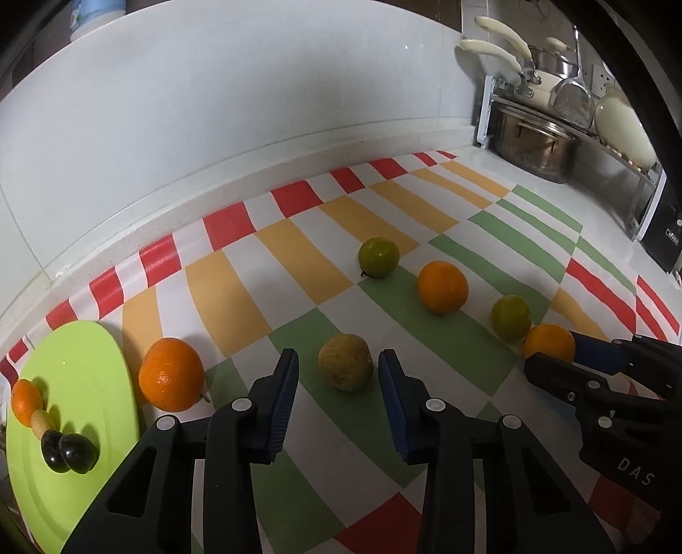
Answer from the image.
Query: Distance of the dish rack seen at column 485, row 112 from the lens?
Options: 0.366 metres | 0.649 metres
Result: 0.366 metres
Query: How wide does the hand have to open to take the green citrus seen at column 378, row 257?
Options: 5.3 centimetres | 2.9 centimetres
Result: 2.9 centimetres
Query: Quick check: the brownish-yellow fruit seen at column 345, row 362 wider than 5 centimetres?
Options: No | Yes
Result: No
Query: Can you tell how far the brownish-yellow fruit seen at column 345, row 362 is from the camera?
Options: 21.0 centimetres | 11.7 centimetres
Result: 11.7 centimetres
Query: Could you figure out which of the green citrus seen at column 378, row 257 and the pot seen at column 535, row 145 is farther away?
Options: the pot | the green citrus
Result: the pot
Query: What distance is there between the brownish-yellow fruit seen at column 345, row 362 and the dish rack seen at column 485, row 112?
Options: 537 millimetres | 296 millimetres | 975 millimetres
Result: 537 millimetres
